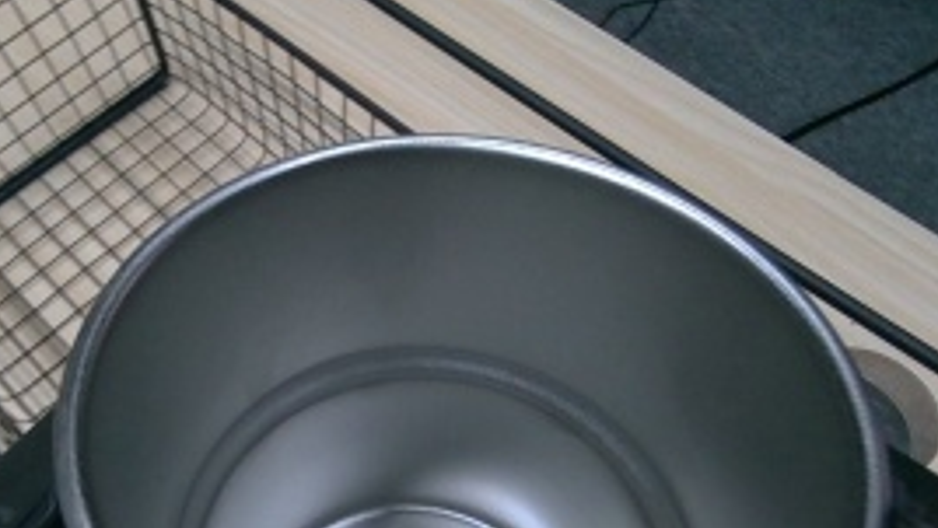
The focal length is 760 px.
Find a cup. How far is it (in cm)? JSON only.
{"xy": [477, 473], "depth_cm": 13.3}
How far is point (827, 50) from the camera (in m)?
1.215
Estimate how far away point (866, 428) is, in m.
0.071
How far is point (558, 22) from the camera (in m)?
0.350
